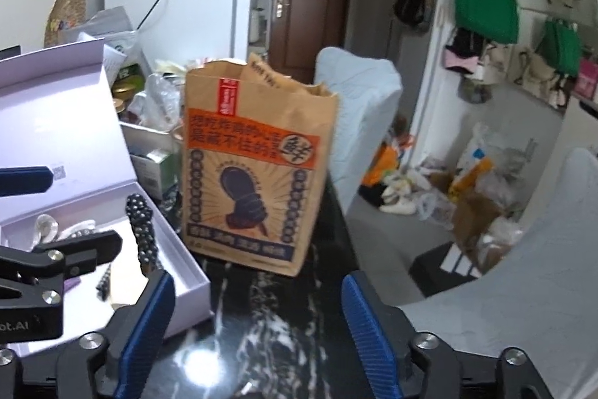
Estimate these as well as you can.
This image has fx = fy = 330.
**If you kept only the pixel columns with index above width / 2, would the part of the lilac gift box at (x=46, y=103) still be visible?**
No.

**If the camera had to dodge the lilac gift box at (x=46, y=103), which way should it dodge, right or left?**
Right.

